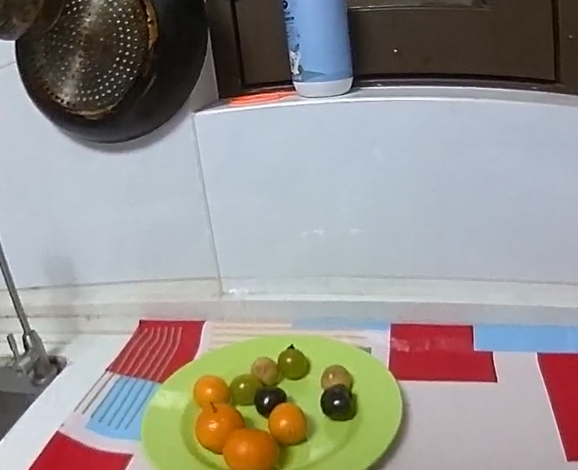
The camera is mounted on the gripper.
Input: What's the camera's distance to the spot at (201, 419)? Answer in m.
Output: ~0.378 m
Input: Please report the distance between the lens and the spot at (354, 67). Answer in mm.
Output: ~517 mm
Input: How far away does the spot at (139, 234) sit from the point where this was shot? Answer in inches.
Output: ~22.3 in
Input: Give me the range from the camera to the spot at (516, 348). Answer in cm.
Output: ~46.3 cm
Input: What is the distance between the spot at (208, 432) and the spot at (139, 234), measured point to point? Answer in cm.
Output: ~27.3 cm
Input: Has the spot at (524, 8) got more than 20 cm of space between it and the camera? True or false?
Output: true
